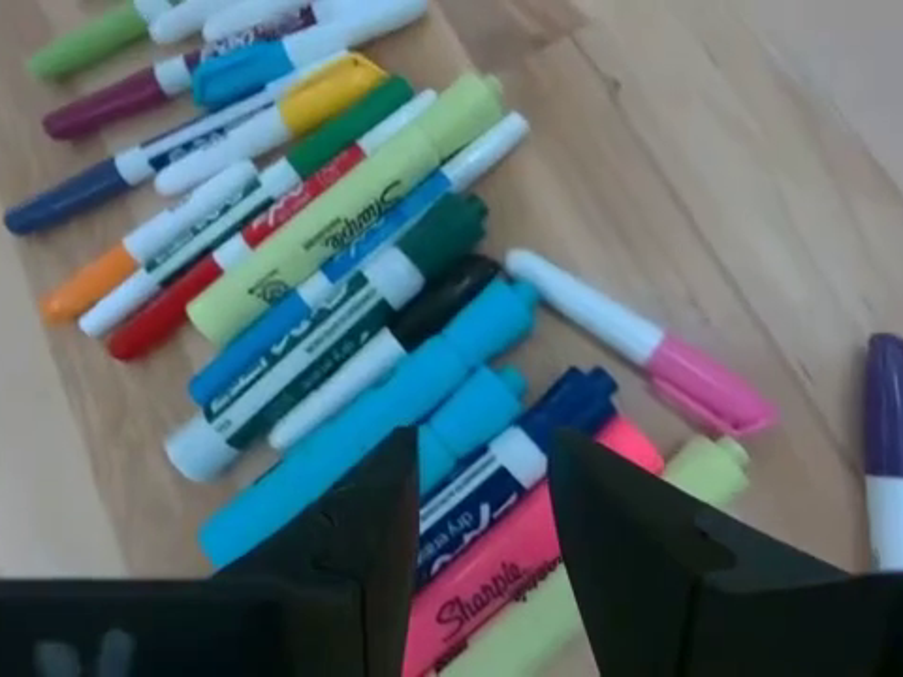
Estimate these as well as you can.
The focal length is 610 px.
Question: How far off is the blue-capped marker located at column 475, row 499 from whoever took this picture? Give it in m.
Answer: about 0.169 m

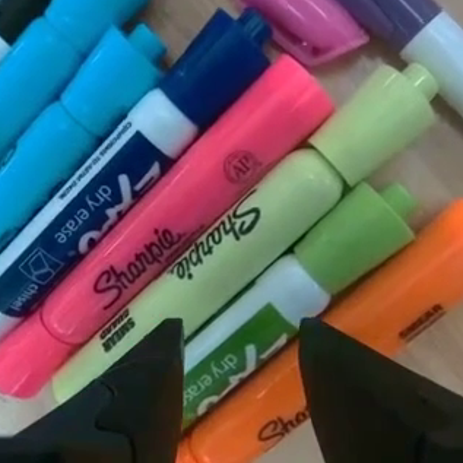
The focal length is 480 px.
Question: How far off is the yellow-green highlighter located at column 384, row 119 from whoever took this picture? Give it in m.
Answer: about 0.103 m

